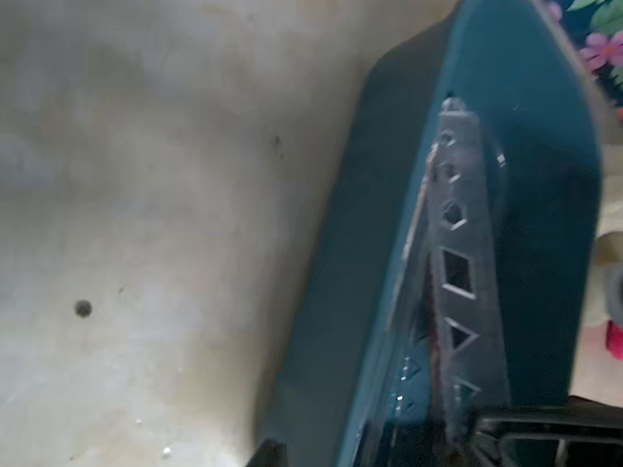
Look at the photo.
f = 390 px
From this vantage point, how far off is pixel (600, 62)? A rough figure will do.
378 mm.
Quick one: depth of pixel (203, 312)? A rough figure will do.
159 mm.
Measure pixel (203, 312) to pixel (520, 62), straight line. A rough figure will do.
190 mm.
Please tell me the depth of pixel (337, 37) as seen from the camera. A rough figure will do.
186 mm.
